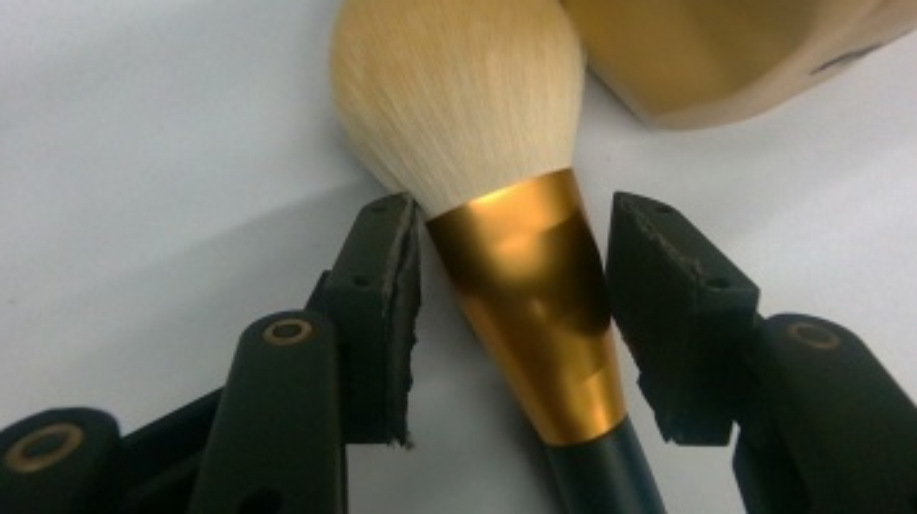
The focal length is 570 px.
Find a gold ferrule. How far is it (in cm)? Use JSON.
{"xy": [515, 247], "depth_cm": 8.6}
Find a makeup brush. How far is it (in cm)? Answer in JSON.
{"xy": [455, 42], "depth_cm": 8.1}
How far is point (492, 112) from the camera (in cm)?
8.3
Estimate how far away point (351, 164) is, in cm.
12.2
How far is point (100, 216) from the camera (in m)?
0.12
